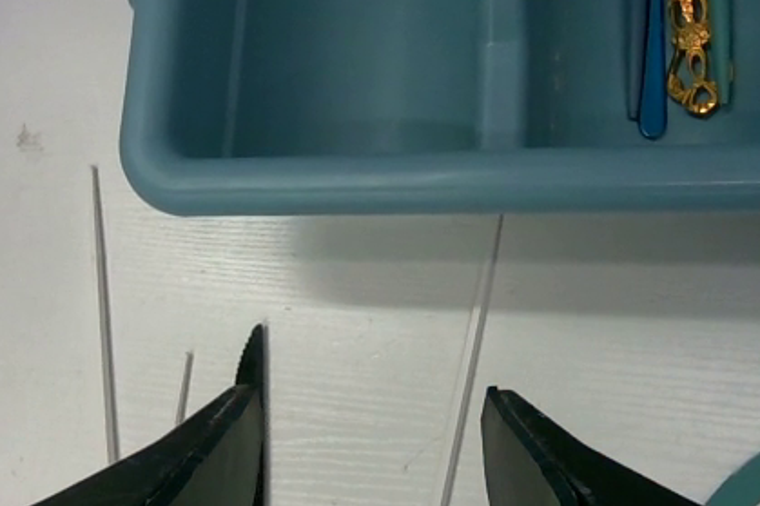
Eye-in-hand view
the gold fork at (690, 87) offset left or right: 13.0 cm right.
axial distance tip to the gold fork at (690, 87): 17.5 cm.
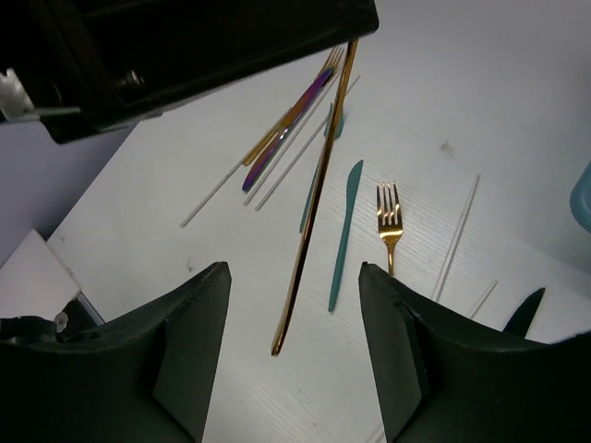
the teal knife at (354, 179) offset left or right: 7.4 cm right.
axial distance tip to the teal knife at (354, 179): 24.7 cm.
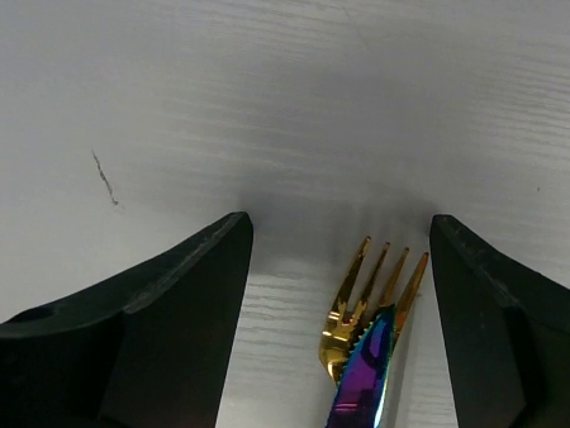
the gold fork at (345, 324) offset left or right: 0.2 cm right.
